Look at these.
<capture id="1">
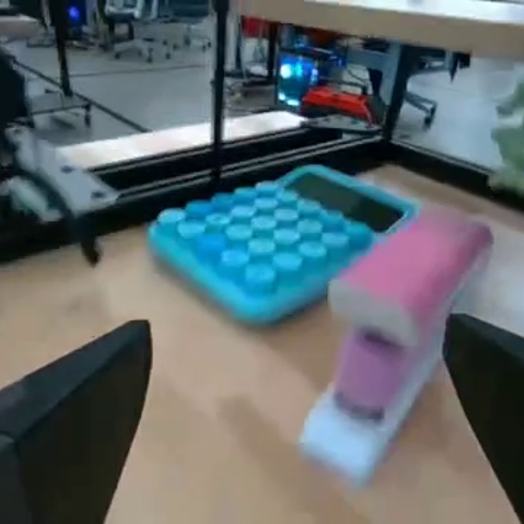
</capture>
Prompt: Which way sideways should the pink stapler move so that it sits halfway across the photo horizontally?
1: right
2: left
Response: 2

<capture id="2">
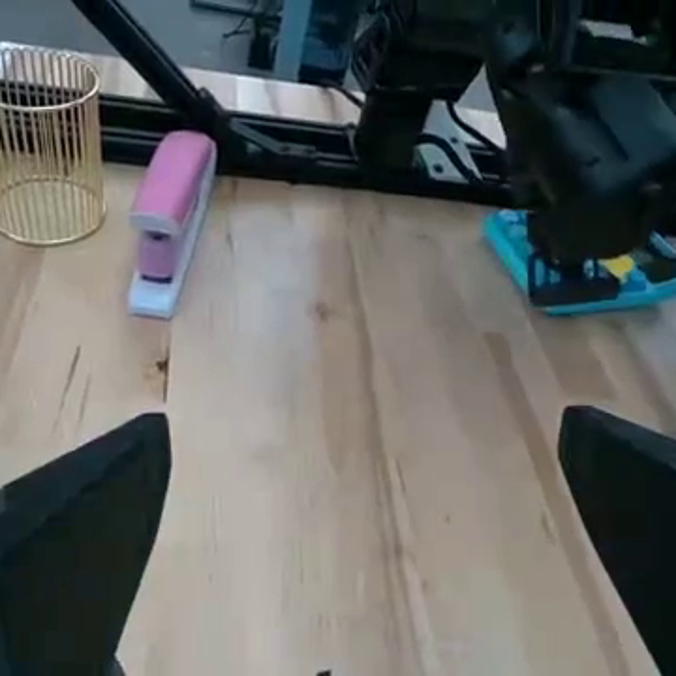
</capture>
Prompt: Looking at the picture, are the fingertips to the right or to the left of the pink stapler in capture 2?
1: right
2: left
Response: 1

